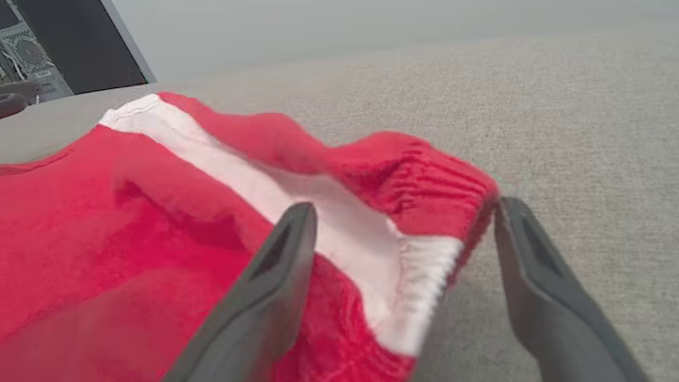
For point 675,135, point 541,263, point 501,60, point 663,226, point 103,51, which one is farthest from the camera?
point 103,51

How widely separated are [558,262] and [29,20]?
1.540 metres

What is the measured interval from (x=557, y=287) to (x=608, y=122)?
13.6cm

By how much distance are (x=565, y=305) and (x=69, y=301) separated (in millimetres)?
153

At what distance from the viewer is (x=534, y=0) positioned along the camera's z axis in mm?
550

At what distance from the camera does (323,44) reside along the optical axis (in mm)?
715

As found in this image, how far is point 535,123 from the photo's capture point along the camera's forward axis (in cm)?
19.6

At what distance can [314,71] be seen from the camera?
346 millimetres

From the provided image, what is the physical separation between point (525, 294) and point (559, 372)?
0.050 feet

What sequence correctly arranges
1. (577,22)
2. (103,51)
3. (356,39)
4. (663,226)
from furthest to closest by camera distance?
(103,51)
(356,39)
(577,22)
(663,226)

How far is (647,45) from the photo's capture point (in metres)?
0.236

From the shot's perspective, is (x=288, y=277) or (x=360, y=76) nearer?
(x=288, y=277)

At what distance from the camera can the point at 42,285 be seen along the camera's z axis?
17.6cm

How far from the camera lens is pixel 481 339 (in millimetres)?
124

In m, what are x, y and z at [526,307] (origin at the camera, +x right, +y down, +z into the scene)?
(0.033, 0.020, 0.079)

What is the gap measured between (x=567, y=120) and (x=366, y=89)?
0.129m

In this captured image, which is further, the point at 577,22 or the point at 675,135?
the point at 577,22

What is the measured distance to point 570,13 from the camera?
542 mm

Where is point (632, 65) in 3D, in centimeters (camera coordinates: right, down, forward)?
(14.7, -6.3, 21.7)

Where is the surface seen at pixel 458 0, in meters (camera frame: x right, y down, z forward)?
(0.155, -0.250, 0.590)

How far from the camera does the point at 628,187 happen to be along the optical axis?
0.148m

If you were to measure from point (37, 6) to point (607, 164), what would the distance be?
60.38 inches

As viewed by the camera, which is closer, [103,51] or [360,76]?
[360,76]
